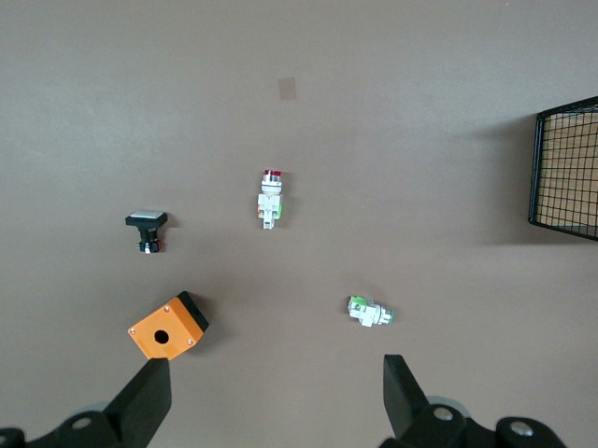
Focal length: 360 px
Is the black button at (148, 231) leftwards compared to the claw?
yes
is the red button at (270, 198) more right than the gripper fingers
no
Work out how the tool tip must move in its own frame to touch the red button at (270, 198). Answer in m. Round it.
The fingertips will meet the red button at (270, 198) after a gripper-frame move of 0.03 metres to the left, 0.07 metres up and 0.35 metres forward.
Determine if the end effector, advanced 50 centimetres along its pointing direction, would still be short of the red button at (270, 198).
no
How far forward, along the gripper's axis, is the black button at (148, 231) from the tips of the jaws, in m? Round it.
Projected onto the approach axis, the distance from the fingertips to the black button at (148, 231) comes to 0.37 metres.
